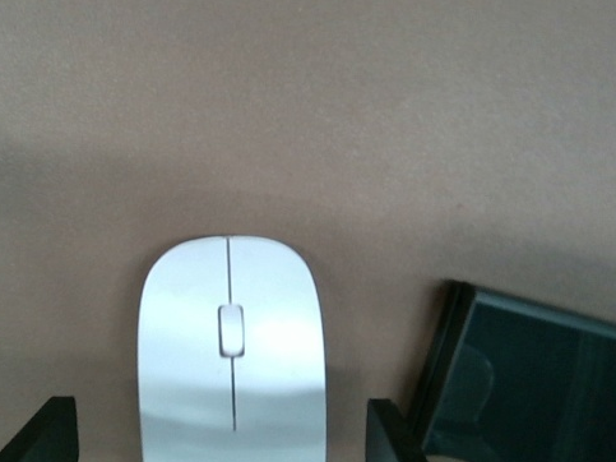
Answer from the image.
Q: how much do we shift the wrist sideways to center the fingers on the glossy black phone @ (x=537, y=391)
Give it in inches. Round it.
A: Probably 4 in right.
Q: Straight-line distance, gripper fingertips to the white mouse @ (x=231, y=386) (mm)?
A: Around 24 mm to the white mouse @ (x=231, y=386).
